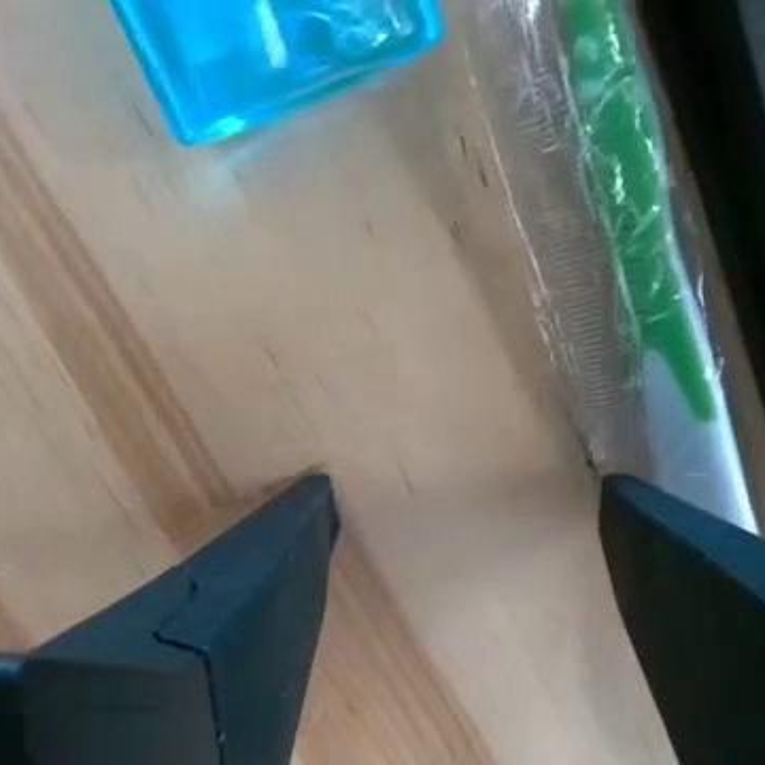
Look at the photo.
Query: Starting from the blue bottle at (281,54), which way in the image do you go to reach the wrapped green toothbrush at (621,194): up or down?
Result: Down
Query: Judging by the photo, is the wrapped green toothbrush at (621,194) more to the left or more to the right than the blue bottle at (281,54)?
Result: Right
